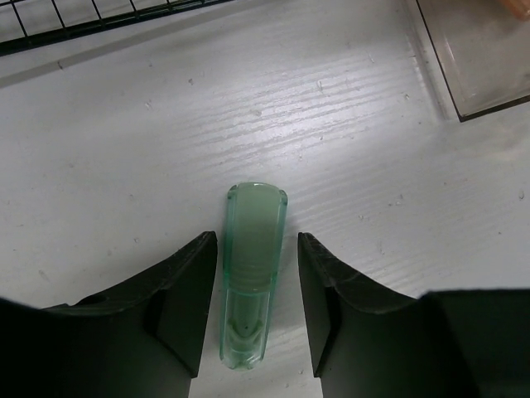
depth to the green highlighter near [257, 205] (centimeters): 14.1
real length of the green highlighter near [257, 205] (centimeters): 8.5
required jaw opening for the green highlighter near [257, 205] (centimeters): 2.4
